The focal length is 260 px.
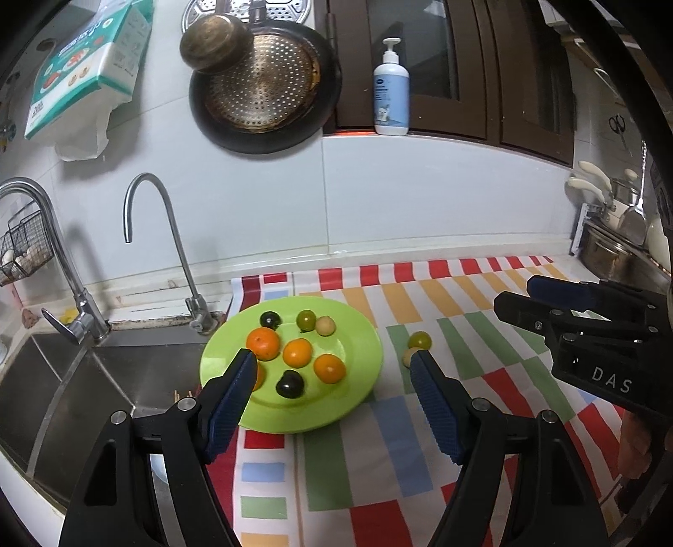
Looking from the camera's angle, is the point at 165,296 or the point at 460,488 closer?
the point at 460,488

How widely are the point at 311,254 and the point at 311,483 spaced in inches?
14.03

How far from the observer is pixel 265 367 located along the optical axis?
0.289m

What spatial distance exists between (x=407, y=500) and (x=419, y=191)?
1.449 ft

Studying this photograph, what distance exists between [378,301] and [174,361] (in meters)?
0.334

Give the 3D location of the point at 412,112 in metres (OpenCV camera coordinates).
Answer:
(0.149, -0.330, 0.396)

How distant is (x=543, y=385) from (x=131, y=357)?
61.1 cm

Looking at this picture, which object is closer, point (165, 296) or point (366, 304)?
point (366, 304)

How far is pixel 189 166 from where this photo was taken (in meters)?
0.337

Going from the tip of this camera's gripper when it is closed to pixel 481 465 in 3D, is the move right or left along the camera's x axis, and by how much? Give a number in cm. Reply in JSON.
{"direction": "right", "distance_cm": 3.9}

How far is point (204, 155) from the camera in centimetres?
33.3

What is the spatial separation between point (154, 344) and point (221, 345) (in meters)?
0.168

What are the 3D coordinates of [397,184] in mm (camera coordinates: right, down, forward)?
(108, -172, 404)

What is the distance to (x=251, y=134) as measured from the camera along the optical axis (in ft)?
0.992

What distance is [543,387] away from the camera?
220 millimetres

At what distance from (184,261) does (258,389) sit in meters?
0.207

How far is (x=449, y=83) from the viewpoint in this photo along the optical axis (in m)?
0.372

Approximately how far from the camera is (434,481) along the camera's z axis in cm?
16.4

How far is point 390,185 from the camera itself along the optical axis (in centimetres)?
40.5

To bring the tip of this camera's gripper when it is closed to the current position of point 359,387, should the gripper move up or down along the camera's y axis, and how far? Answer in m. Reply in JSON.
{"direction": "down", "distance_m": 0.068}

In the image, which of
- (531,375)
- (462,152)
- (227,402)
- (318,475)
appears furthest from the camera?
(462,152)

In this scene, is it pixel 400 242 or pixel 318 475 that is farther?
pixel 400 242

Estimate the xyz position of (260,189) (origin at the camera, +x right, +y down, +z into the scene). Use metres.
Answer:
(-0.115, -0.152, 0.380)

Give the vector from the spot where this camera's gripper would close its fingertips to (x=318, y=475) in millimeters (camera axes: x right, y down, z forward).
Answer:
(-13, 130, 51)

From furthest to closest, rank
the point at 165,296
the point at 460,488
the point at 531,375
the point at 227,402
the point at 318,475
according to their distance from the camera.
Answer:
the point at 165,296, the point at 531,375, the point at 318,475, the point at 227,402, the point at 460,488

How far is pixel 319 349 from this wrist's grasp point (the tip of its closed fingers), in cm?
18.9

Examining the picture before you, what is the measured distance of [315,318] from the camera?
0.337 metres
